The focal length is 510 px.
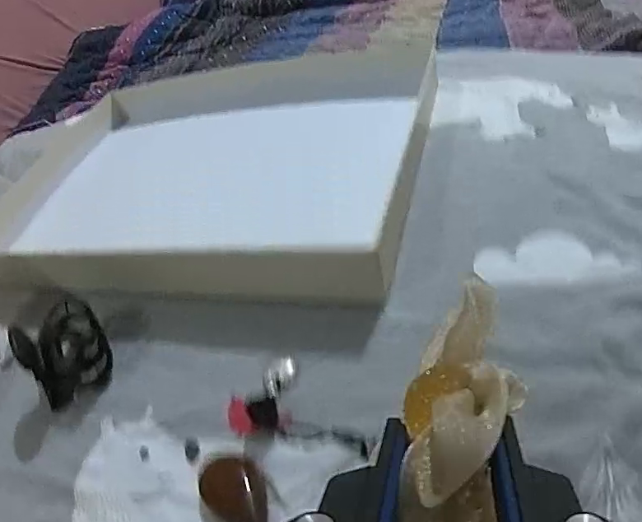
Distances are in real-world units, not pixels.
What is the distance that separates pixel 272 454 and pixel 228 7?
1.857 metres

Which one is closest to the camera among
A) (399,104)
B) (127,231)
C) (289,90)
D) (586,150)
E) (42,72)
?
(586,150)

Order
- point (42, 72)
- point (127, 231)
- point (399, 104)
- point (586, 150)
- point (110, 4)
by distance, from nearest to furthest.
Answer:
point (586, 150), point (127, 231), point (399, 104), point (42, 72), point (110, 4)

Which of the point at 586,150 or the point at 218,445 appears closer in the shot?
the point at 218,445

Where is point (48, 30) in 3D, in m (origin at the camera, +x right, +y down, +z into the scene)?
(-1.130, -0.897, 1.654)

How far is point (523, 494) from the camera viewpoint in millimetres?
76

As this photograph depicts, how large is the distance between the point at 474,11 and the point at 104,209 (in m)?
1.200

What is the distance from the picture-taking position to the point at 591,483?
14.4cm

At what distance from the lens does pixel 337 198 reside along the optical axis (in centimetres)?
30.1

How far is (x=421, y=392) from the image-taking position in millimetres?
111

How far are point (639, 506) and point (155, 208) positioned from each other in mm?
328

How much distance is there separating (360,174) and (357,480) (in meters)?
0.244

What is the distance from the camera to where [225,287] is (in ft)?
0.822

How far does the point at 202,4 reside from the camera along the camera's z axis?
67.94 inches

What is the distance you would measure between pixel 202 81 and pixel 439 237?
0.295 m

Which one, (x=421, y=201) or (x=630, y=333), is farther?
(x=421, y=201)

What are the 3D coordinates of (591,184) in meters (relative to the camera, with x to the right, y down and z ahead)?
(0.153, -0.047, 0.259)

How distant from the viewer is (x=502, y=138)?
311 mm

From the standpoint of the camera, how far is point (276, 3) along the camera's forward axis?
5.309ft

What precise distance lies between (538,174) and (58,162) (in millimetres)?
402

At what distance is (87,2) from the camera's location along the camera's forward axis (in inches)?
72.54

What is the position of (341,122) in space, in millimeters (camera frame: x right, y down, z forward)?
(13, -104, 372)

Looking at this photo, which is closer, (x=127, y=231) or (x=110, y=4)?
(x=127, y=231)
